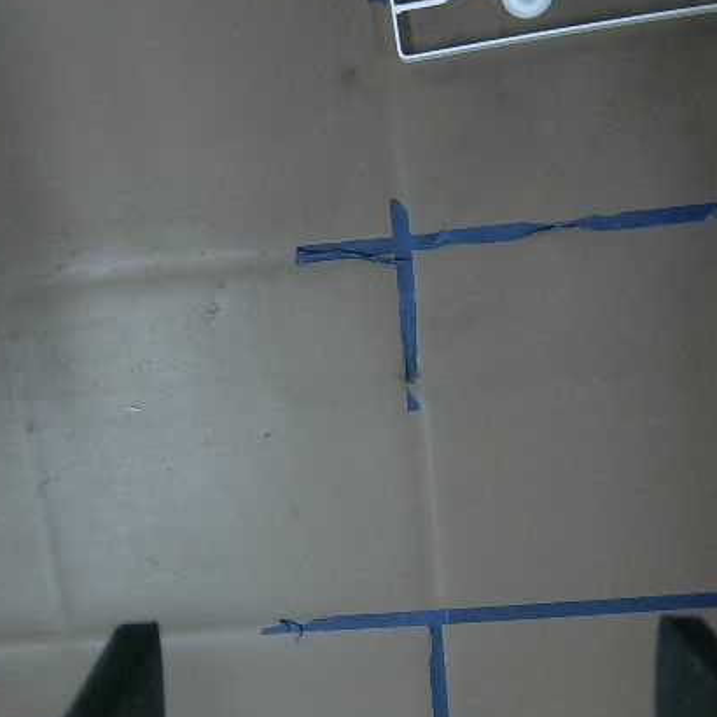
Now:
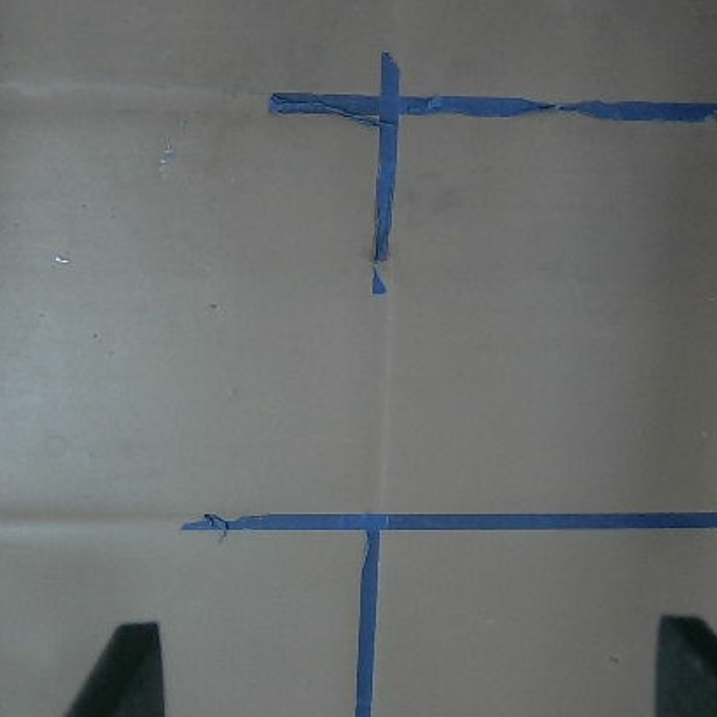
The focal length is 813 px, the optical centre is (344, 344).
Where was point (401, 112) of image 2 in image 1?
[413, 249]
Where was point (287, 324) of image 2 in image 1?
[334, 445]
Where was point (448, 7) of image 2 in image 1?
[445, 152]
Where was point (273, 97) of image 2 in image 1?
[298, 250]
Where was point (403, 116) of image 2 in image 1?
[415, 252]
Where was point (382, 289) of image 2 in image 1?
[416, 406]
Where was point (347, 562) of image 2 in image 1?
[415, 656]
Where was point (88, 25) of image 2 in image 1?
[135, 211]
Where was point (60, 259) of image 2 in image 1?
[132, 408]
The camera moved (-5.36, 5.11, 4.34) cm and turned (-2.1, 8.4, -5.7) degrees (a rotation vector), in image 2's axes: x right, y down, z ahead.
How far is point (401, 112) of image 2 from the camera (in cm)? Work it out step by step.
Same point in image 1: (413, 249)
Lens distortion: small
With the camera's turn undone = (413, 249) rotated by (2.1, -8.4, 5.7) degrees = (304, 220)
Parallax in y = 220 - 112 = 108 px
Pixels from centre = 220 - 344 = -124 px
Depth = (focal length × move down - pixels from centre × move ahead) / parallax = (813 × 5.11 - (-124) × 4.34) / 108 = (4154.43 - (-538.16)) / 108 = 4692.59 / 108 = 43.4 cm
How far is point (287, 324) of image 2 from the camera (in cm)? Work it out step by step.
Same point in image 1: (334, 445)
Lens distortion: small
With the camera's turn undone = (334, 445) rotated by (2.1, -8.4, 5.7) degrees = (206, 409)
Parallax in y = 409 - 324 = 85 px
Pixels from centre = 409 - 344 = 65 px
Depth = (focal length × move down - pixels from centre × move ahead) / parallax = (813 × 5.11 - 65 × 4.34) / 85 = (4154.43 - 282.1) / 85 = 3872.33 / 85 = 45.6 cm
